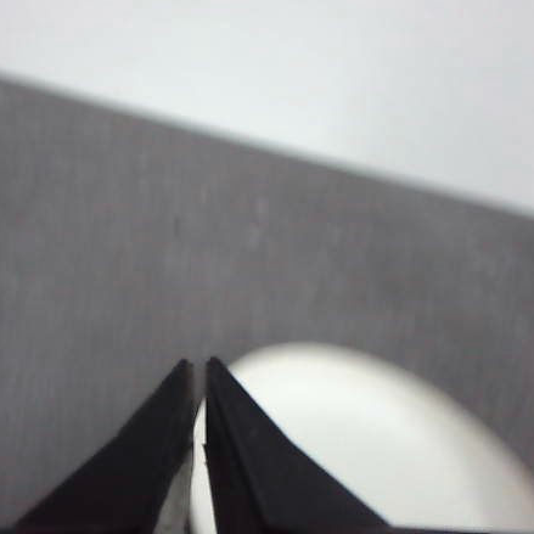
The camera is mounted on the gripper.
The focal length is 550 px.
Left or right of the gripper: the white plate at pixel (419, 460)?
right
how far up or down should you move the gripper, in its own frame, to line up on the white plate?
down: 17.0 cm
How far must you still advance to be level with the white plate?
16.4 cm
